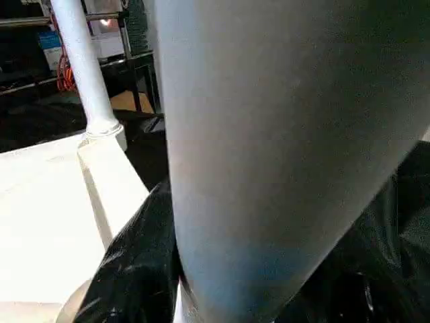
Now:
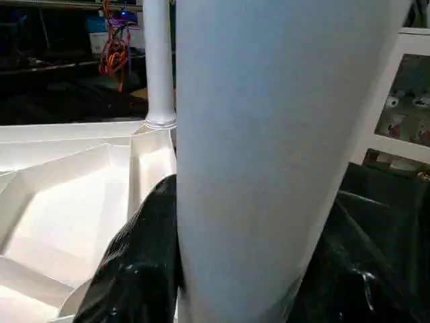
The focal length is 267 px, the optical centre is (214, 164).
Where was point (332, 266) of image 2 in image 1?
on the gripper
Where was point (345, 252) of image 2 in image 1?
on the gripper
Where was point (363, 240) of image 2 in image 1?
on the gripper
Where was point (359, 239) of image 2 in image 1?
on the gripper
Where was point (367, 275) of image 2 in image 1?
on the gripper
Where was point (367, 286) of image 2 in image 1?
on the gripper
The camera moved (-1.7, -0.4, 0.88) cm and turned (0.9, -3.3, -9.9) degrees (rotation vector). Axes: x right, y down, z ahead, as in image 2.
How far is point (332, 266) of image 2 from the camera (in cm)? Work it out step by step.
In image 1: it moves with the camera, so can't triangulate
Depth by eye ≈ 6.3 cm
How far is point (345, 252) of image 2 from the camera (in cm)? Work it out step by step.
In image 1: it moves with the camera, so can't triangulate
Depth by eye ≈ 6.3 cm
